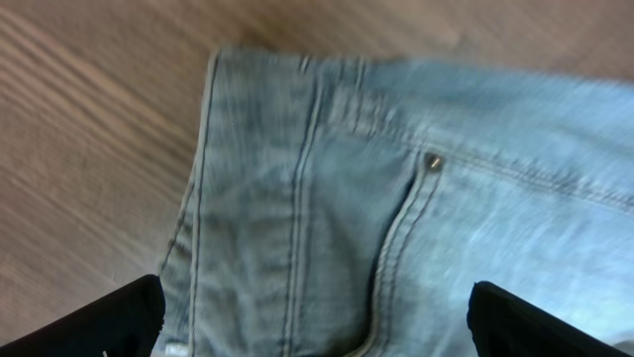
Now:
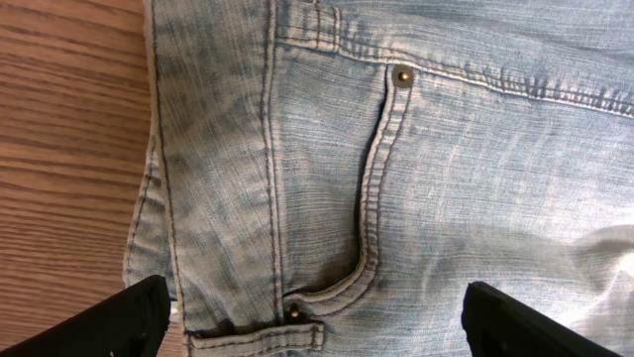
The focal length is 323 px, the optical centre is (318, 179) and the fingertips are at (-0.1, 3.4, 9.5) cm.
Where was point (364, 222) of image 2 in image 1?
[377, 295]
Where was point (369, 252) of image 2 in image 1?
[378, 327]
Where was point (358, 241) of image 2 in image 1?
[369, 314]
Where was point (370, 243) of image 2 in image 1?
[381, 318]
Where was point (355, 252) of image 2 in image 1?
[365, 325]
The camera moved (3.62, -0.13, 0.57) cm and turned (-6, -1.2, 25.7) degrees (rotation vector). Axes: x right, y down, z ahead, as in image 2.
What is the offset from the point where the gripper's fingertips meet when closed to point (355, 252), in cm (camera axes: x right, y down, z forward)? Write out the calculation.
In image 1: (365, 325)
Lens distortion: small
Without the rotation = (365, 325) rotated by (6, 1.2, -25.7) degrees = (420, 253)
Disparity in x = 420 - 355 = 65 px
Pixels from centre = 420 - 318 = 102 px
Depth = (focal length * move right - pixels from centre * move ahead) / disparity = (323 * 3.62 - 102 * 0.57) / 65 = (1169.26 - 58.14) / 65 = 1111.12 / 65 = 17.1 cm
Right of the camera = (x - centre x) * depth / focal length = (355 - 318) * 17.1 / 323 = 2.0 cm
Down from the camera = (y - centre y) * depth / focal length = (252 - 179) * 17.1 / 323 = 3.9 cm
From the fingertips = (right, down, depth) - fingertips = (2.0, 3.9, 17.1) - (-0.1, 3.4, 9.5) = (2.1, 0.5, 7.6) cm
Is that point where the fingertips would close? no
